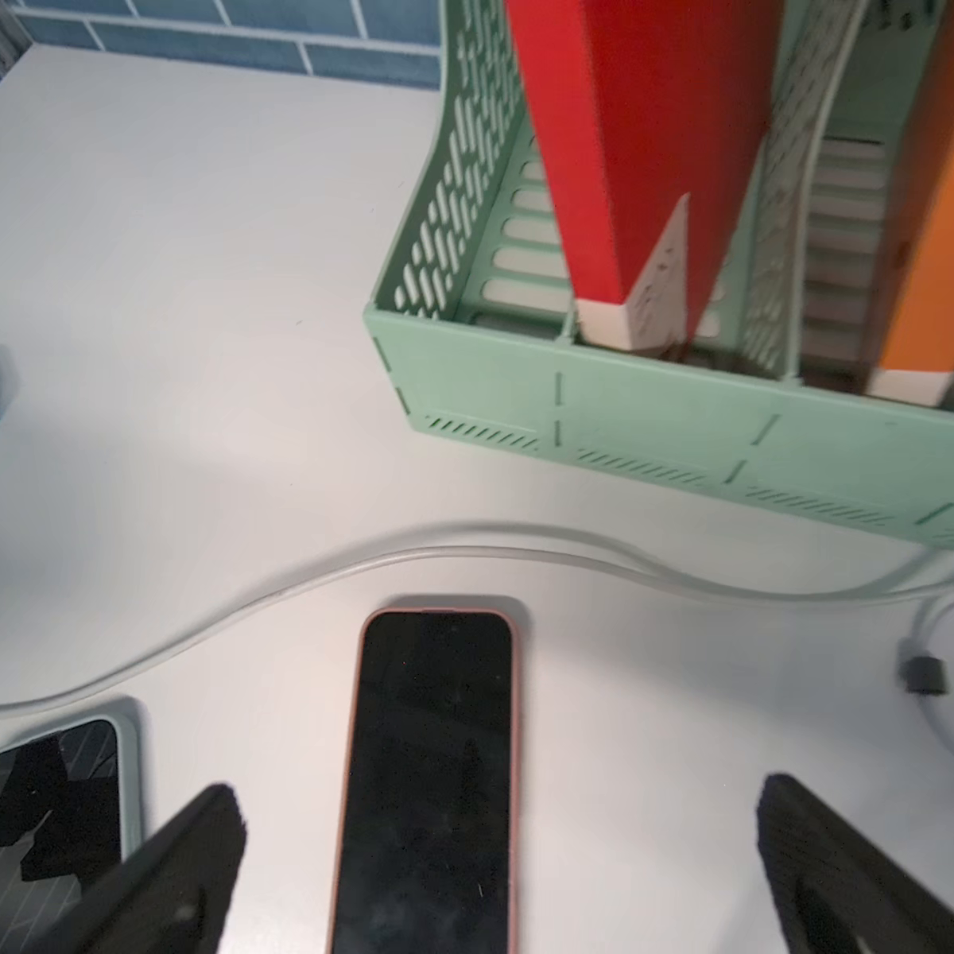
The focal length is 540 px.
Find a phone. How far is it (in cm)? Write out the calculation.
Position in the image: (432, 793)
Edge pixels: (346, 780), (516, 783)
Size in the image = sqrt((516 - 346)^2 + (783 - 780)^2) = 170 px
Physical size: about 7.4 cm
Depth = focal length * physical size / size in the image = 540 * 7.4 / 170 = 23.5 cm
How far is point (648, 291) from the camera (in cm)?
20.7
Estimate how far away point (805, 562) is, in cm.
25.2
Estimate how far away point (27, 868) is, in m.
0.23
